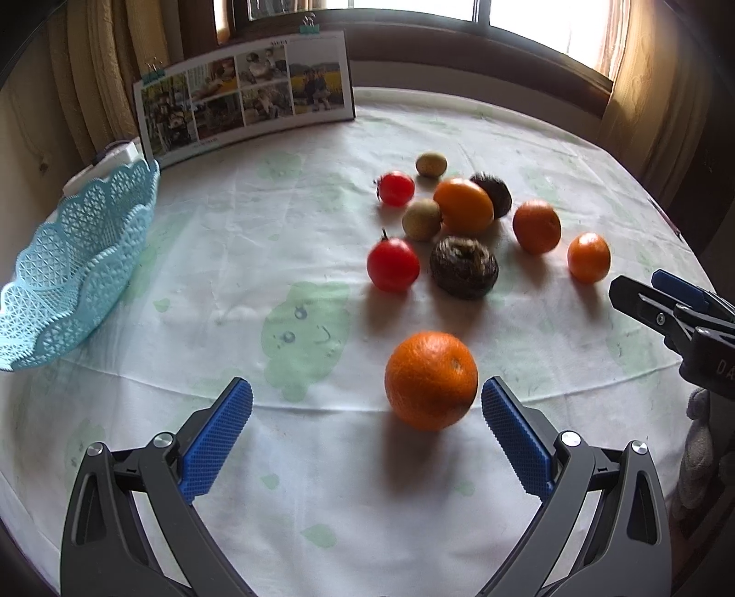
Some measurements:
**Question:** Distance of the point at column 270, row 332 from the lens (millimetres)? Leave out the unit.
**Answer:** 141

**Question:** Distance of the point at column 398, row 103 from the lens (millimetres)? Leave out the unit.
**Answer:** 372

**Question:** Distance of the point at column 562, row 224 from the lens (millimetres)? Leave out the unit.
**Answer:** 208

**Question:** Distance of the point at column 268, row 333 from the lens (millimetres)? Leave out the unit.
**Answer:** 140

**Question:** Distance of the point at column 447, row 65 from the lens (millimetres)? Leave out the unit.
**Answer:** 515

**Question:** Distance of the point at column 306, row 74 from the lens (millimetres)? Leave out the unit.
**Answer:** 273

